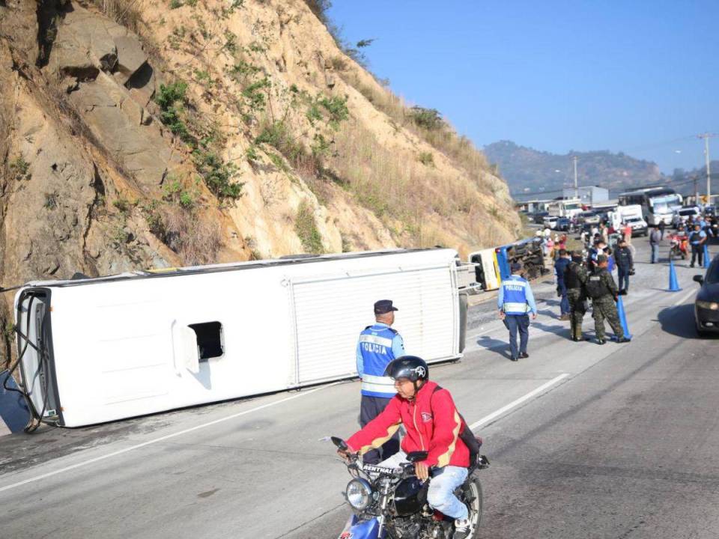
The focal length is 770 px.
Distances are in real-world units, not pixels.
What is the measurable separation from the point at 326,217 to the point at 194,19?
8720 millimetres

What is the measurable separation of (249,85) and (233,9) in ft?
11.3

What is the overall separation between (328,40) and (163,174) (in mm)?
23245

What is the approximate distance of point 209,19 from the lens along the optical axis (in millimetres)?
28781

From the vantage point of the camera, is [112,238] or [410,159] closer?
[112,238]

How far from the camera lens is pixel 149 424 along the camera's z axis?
1173 centimetres

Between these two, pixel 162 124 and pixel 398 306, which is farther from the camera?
pixel 162 124

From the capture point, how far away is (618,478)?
24.0 ft

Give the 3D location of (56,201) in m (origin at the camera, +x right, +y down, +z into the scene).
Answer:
(-6.73, -1.51, 17.08)

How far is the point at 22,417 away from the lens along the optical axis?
12672 millimetres

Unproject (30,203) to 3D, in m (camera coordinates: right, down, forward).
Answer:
(-7.14, -1.44, 16.67)

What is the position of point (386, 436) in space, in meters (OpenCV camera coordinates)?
(0.19, 1.21, 5.57)

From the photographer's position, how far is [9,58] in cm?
1795

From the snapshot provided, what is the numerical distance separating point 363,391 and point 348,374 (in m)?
6.09

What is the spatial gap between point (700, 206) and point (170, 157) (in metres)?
63.7

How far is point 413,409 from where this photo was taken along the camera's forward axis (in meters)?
5.49

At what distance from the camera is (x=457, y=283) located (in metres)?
14.7

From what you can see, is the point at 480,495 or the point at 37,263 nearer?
the point at 480,495

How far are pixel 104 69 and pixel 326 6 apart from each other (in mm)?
26475

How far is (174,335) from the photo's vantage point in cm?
1202

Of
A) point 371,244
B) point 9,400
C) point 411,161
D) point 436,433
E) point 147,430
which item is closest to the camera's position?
point 436,433

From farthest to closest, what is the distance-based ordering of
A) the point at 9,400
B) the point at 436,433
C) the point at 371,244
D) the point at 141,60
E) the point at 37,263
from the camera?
the point at 371,244, the point at 141,60, the point at 37,263, the point at 9,400, the point at 436,433

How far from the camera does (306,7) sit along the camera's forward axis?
1592 inches
